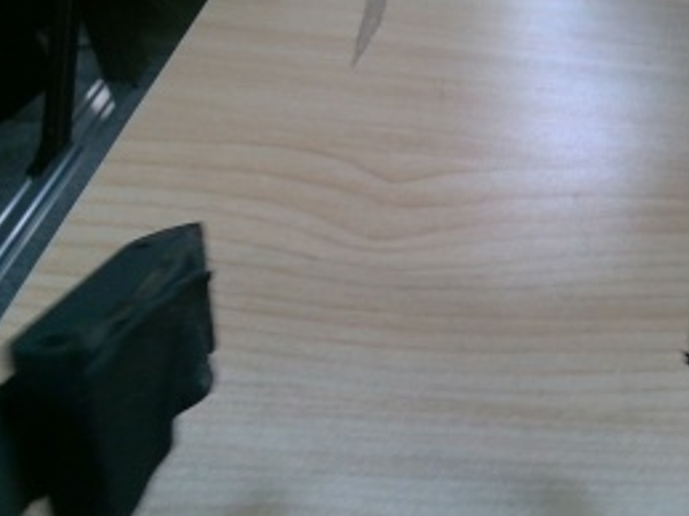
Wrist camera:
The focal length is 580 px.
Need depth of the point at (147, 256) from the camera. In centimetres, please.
~8.5 cm
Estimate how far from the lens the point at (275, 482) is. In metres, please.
~0.118 m
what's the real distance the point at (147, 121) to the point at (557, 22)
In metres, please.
~0.179 m
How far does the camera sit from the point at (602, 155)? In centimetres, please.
~18.7 cm
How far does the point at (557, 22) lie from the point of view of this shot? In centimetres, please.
~25.0 cm
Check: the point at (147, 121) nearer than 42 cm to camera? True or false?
true
